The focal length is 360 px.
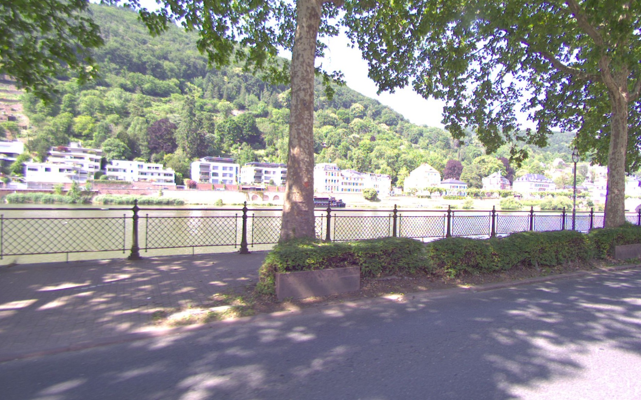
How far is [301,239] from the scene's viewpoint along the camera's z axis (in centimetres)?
619

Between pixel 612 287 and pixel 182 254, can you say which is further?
pixel 182 254

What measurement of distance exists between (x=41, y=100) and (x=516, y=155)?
1767 cm

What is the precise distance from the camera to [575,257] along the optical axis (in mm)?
9713

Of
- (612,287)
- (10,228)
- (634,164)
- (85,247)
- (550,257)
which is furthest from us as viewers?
(634,164)

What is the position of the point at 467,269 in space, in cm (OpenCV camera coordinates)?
(314, 143, 759)

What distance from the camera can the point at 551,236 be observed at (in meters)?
9.02

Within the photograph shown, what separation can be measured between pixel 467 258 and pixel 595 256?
5825 mm

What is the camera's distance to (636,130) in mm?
18861

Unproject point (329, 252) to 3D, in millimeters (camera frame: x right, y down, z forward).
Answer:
(154, 846, 6034)

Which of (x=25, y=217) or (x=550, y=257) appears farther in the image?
(x=550, y=257)

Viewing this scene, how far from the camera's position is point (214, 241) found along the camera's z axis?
9.18 meters

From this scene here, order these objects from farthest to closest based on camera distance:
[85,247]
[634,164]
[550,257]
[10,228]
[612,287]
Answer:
[634,164] → [550,257] → [85,247] → [10,228] → [612,287]

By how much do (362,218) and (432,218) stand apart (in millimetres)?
2998

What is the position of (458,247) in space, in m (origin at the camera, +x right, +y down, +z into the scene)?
(2.85, 0.95, 7.37)

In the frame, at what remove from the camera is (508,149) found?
16.8m

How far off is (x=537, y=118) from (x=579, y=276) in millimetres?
10231

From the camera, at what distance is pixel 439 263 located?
24.5 feet

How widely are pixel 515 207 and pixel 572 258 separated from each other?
5597 mm

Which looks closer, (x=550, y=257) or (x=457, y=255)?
(x=457, y=255)

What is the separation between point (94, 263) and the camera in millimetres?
7412

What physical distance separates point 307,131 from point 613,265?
9142mm

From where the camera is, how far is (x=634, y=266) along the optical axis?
30.2ft
